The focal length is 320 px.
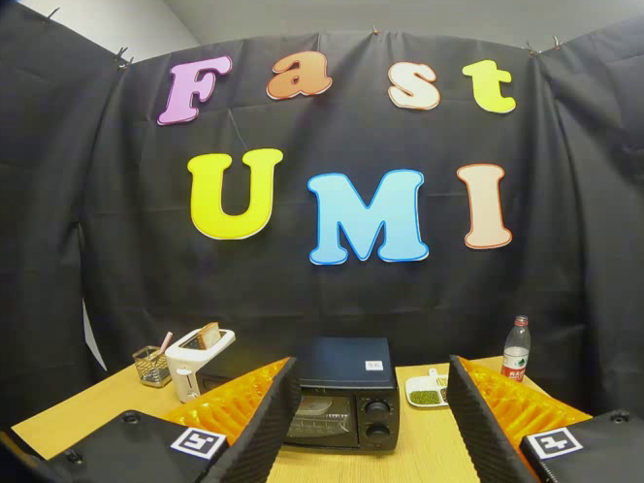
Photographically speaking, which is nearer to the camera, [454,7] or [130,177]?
[130,177]

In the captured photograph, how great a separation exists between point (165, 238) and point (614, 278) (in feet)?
4.770

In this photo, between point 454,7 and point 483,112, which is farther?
point 454,7

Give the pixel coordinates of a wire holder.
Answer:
(150,366)

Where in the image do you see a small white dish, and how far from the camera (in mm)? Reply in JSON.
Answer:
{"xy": [425, 393], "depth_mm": 604}

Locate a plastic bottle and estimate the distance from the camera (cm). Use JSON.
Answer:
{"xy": [516, 349], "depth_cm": 59.5}

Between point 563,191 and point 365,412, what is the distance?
100.9 centimetres

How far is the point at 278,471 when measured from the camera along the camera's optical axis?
38.0cm

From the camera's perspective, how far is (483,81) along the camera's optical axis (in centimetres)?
98.0

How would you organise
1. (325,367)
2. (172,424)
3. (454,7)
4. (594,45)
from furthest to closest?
1. (454,7)
2. (594,45)
3. (325,367)
4. (172,424)

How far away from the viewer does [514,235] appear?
92.4 cm

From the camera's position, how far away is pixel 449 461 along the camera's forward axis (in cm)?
36.7

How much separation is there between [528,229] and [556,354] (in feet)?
1.710

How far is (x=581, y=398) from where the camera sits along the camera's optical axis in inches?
27.85

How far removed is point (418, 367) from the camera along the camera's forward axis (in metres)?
0.777

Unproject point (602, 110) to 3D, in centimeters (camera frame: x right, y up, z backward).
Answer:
(92.4, 53.4, -67.3)

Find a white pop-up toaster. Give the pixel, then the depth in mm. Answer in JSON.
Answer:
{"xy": [197, 355], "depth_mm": 590}

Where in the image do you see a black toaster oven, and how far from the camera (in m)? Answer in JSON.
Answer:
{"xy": [346, 403], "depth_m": 0.435}

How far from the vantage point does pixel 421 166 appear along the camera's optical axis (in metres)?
0.972

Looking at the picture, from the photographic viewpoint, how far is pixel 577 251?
806mm

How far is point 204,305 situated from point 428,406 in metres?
0.742

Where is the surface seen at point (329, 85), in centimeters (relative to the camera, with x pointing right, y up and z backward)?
(0.2, 64.9, -103.6)
